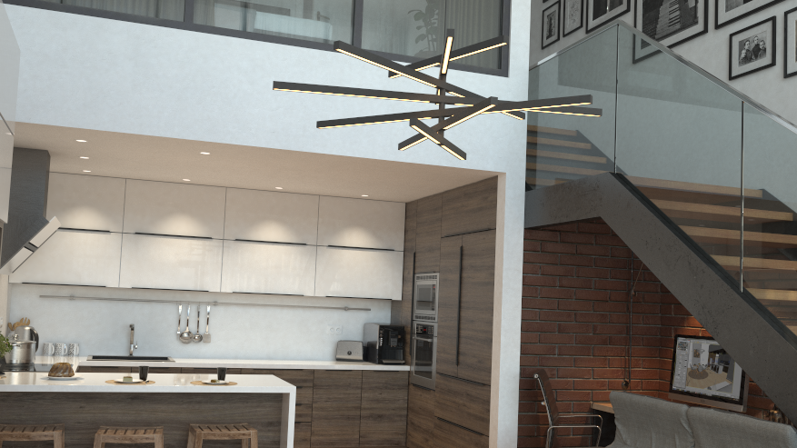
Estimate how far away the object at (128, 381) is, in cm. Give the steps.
Edge pixels: (110, 381), (144, 381)
True size: about 21.4 cm
Size in the image = 144 - 110 = 34 px
Focal length: about 810 px
Depth = focal length * true size / size in the image = 810 * 21.4 / 34 = 509.8 cm
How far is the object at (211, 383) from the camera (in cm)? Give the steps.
Edge pixels: (191, 382), (236, 384)
True size: about 29.9 cm
Size in the image = sqrt((236 - 191)^2 + (384 - 382)^2) = 45 px
Depth = focal length * true size / size in the image = 810 * 29.9 / 45 = 538.2 cm
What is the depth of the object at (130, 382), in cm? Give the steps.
Edge pixels: (106, 382), (155, 382)
True size: about 31.1 cm
Size in the image = 155 - 106 = 49 px
Depth = focal length * true size / size in the image = 810 * 31.1 / 49 = 514.1 cm
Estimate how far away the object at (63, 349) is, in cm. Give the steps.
Edge pixels: (43, 349), (78, 350)
True size: about 30.9 cm
Size in the image = sqrt((78 - 43)^2 + (350 - 349)^2) = 35 px
Depth = focal length * true size / size in the image = 810 * 30.9 / 35 = 715.1 cm
